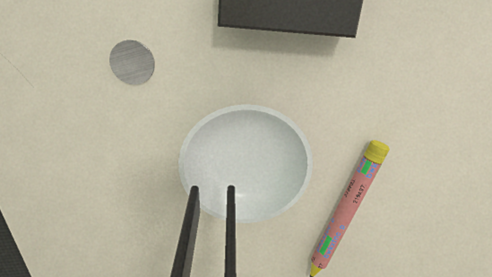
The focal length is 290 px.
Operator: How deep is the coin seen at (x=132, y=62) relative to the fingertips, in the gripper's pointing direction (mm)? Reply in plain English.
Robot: Roughly 48 mm ahead of the tips.
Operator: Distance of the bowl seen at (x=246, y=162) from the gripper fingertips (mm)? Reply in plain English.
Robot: Distance is 48 mm.
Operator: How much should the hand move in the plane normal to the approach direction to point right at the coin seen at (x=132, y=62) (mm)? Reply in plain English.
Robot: Move 46 mm left and 58 mm up to align with the coin seen at (x=132, y=62).
